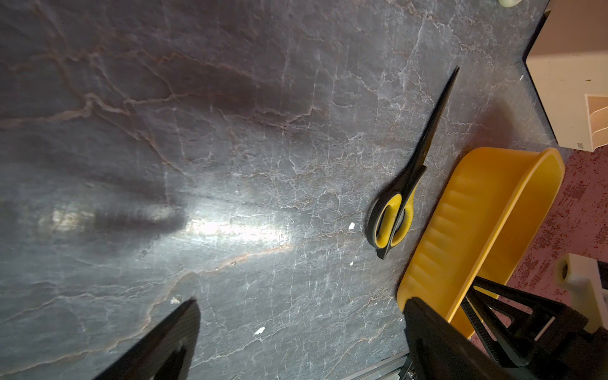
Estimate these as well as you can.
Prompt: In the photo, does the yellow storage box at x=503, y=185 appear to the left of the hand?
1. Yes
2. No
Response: 2

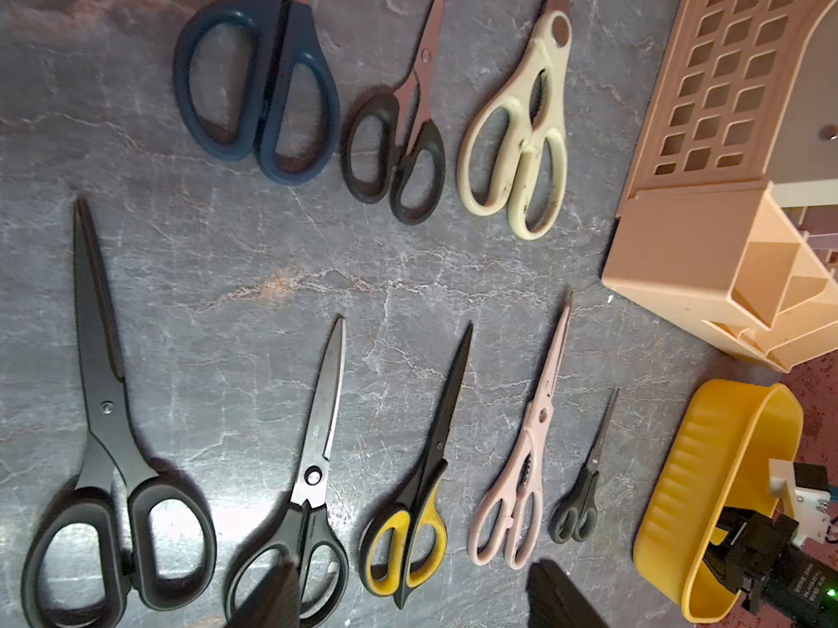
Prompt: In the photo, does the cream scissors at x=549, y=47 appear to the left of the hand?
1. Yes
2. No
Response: 2

